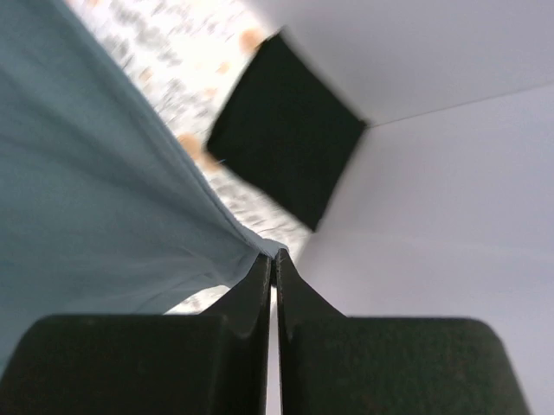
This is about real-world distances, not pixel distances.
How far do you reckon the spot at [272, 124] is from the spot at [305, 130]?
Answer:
6.7 cm
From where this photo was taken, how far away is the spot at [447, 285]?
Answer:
39.6 cm
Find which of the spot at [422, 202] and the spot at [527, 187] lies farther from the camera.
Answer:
The spot at [422, 202]
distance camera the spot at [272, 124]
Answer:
52.9 cm
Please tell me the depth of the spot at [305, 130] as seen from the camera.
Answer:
56.7 cm
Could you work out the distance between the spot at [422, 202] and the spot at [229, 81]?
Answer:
33.5 cm
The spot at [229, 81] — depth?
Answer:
50.9 cm
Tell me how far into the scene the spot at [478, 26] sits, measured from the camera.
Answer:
41.6 cm
